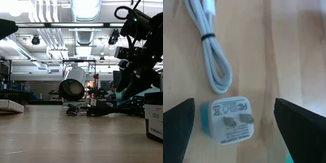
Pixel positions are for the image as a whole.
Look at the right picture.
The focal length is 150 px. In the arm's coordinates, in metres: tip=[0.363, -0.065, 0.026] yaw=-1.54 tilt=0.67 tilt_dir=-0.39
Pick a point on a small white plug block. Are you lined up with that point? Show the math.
Small white plug block: pixel (227, 118)
Where the gripper would land if lowered vertically: (236, 106)
Offset right in the image ~ -0.006 m
Offset up in the image ~ -0.009 m
Image right, in the arm's axes = (cos(yaw), sin(yaw)) = (cos(-1.54), sin(-1.54)) = (0.031, -1.000)
Image up, in the arm's axes = (-sin(yaw), cos(yaw)) = (1.000, 0.031)
Move = offset right * image right + offset up * image up = -0.006 * (0.031, -1.000) + (-0.009) * (1.000, 0.031) = (-0.009, 0.006) m
Target = tip + move = (0.363, -0.065) + (-0.009, 0.006) = (0.354, -0.059) m
Distance to move = sqrt((-0.009)**2 + 0.006**2) = 0.011 m
Lined up (within 0.02 m)? 0.011 < 0.02, so yes
